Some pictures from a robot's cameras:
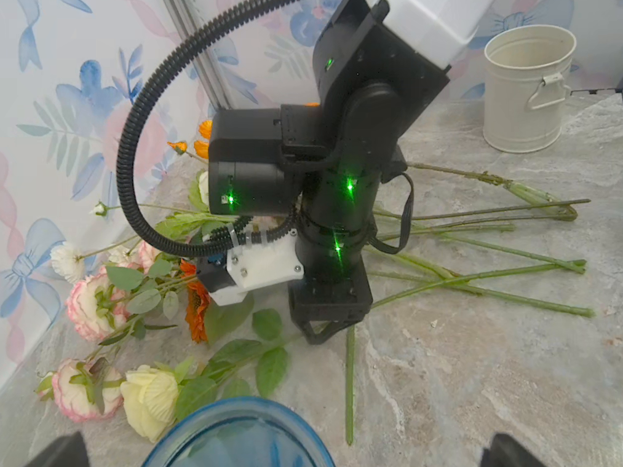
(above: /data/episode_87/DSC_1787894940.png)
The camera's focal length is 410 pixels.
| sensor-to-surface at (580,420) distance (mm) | 354 |
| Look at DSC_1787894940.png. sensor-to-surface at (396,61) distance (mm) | 231 |
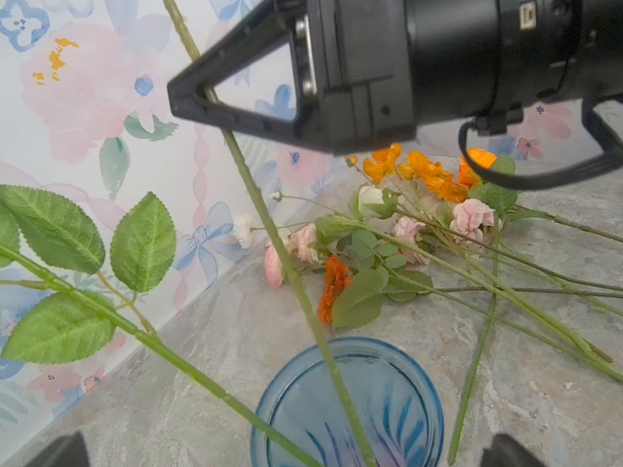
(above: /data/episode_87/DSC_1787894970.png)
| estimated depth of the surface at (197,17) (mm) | 655 |
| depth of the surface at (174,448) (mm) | 501 |
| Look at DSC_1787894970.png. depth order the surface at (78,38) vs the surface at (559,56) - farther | surface at (78,38) |
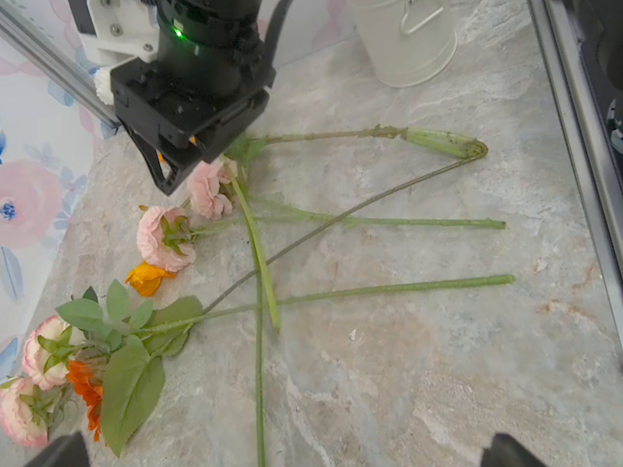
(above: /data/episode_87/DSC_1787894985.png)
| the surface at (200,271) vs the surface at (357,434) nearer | surface at (357,434) |
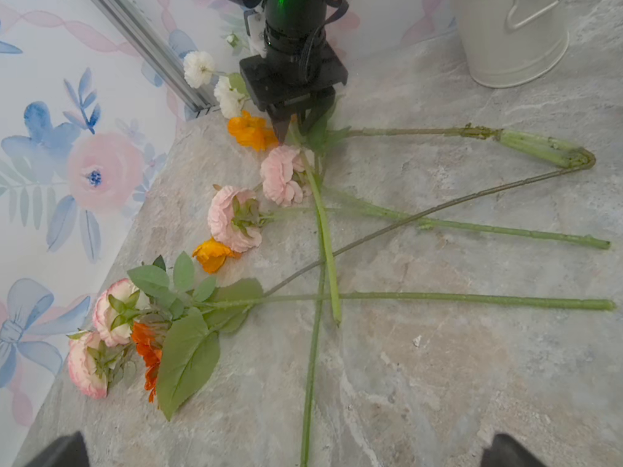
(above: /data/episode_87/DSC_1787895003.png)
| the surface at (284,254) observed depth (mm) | 474 |
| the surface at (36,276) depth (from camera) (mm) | 597 |
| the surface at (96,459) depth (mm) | 462 |
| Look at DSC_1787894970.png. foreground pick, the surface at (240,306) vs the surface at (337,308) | surface at (337,308) |
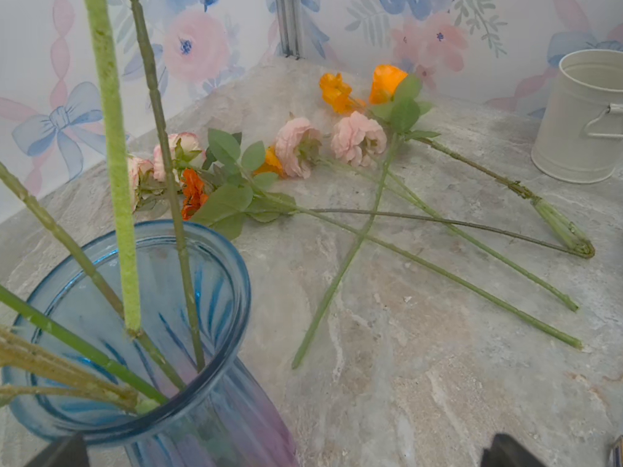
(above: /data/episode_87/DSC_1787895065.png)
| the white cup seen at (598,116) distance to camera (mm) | 465 |
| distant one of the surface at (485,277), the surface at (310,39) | surface at (310,39) |
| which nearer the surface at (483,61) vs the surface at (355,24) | surface at (483,61) |
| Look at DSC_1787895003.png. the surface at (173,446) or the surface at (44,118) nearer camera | surface at (173,446) |
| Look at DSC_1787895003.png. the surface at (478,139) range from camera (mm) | 417 |
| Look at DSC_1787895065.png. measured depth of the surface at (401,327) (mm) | 409 |
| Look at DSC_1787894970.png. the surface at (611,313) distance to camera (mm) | 476 |
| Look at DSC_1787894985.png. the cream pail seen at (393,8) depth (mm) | 383 |
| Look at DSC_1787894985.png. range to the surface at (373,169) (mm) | 432 |
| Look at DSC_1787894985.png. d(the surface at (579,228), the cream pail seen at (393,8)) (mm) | 235 |
